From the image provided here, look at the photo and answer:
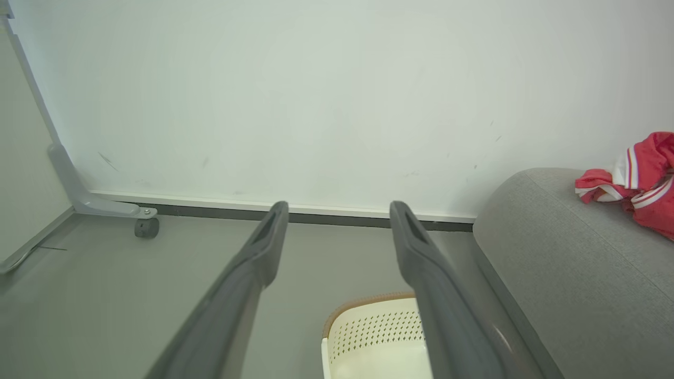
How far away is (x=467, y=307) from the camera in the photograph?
66mm

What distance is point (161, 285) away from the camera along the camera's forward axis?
569 mm

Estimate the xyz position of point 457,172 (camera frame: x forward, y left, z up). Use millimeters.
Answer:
(746, -347, 81)

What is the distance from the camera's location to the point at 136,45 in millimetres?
509

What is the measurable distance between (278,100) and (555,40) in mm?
659

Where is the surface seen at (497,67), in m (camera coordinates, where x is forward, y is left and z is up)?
(0.592, -0.377, 0.316)

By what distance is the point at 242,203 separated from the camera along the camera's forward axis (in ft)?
2.43

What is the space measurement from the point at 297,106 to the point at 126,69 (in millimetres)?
377

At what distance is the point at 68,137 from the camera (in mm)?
593

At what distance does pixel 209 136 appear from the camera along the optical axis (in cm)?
62.9

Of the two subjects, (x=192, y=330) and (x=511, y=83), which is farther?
(x=511, y=83)

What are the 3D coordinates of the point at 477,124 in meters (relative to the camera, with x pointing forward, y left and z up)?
(0.668, -0.367, 0.200)

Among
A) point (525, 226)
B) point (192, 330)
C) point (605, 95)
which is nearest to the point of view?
point (192, 330)

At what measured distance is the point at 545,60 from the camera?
23.22 inches

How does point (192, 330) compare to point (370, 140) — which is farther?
point (370, 140)

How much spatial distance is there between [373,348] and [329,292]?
15.9 cm

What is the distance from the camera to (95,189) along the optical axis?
0.67m

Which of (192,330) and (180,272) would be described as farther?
(180,272)

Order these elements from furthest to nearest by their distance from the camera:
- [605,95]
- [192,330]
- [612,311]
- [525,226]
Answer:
[605,95], [525,226], [612,311], [192,330]

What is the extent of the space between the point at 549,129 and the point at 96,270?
3.978 feet

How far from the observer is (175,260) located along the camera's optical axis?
62.5cm

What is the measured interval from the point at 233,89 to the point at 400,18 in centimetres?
39.5

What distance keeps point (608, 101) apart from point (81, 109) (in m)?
1.34
